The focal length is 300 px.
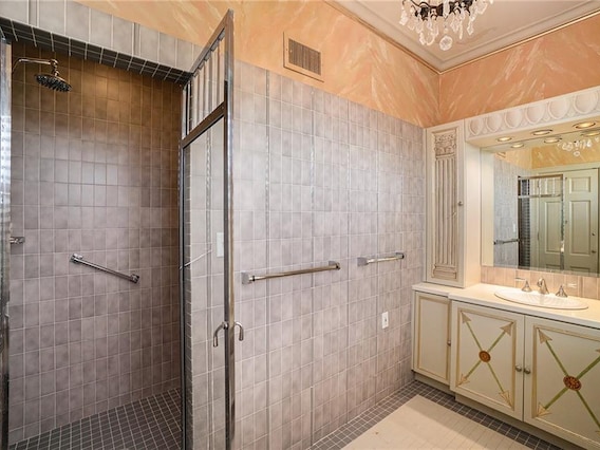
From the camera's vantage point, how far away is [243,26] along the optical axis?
65.1 inches

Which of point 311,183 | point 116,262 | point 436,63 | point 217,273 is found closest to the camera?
point 217,273

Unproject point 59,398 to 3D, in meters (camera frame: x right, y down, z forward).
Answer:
(-1.65, 1.20, 2.13)

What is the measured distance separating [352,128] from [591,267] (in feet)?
6.57

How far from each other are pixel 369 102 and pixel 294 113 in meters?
0.79

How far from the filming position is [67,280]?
2154 mm

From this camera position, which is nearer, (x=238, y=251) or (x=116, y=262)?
(x=238, y=251)

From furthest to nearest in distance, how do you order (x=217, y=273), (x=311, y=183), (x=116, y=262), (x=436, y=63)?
1. (x=436, y=63)
2. (x=116, y=262)
3. (x=311, y=183)
4. (x=217, y=273)

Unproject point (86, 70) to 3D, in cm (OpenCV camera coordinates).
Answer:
(-156, -113, 225)

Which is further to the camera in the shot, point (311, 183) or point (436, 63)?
point (436, 63)

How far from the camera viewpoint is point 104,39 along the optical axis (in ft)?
4.14

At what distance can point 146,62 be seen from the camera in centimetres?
138

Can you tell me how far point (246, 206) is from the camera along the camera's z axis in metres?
1.65

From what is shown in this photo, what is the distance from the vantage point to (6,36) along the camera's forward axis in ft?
3.91

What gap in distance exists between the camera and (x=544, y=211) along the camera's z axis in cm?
236

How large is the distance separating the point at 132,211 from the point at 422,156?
8.31 feet

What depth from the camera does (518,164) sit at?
8.28 ft

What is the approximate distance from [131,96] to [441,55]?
8.94 feet

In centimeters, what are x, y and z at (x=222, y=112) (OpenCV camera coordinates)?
(-29, -42, 114)

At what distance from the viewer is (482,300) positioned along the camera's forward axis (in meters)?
2.18

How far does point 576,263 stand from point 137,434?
11.0ft

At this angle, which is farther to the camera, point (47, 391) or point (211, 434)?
point (47, 391)

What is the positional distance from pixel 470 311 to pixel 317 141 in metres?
1.71
